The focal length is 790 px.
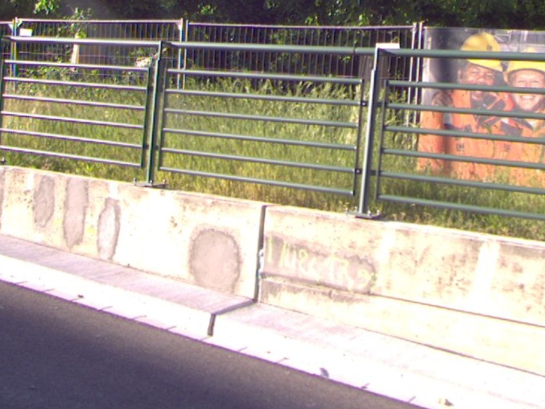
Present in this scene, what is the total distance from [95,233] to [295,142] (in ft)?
6.26

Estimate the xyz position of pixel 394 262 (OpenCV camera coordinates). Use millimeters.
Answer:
(856, 380, 5635)

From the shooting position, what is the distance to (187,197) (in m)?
6.46

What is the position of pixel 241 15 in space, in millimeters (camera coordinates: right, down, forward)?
(-903, -5295, 22756)

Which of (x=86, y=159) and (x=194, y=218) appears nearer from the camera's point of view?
(x=194, y=218)

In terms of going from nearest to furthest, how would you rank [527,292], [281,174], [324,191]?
[527,292] < [324,191] < [281,174]

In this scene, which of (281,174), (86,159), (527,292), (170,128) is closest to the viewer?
(527,292)

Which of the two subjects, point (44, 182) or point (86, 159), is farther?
point (86, 159)

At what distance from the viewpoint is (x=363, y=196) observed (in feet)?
19.2

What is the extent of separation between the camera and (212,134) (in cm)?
702

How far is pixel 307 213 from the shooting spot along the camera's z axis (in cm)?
593

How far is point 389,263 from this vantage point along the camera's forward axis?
5.64 meters

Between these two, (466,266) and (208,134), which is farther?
(208,134)

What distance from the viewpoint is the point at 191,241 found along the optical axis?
6433 millimetres

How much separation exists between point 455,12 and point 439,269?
15.2m

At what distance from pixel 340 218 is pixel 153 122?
1.93 m

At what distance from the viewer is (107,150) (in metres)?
7.94

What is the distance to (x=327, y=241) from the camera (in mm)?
5867

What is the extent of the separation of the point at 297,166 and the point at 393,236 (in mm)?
1612

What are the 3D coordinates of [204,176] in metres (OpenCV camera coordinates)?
(-0.55, -0.22, 6.56)

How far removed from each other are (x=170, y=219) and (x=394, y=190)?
1.93m

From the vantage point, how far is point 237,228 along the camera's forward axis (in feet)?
20.4

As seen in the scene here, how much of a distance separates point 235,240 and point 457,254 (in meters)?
1.75
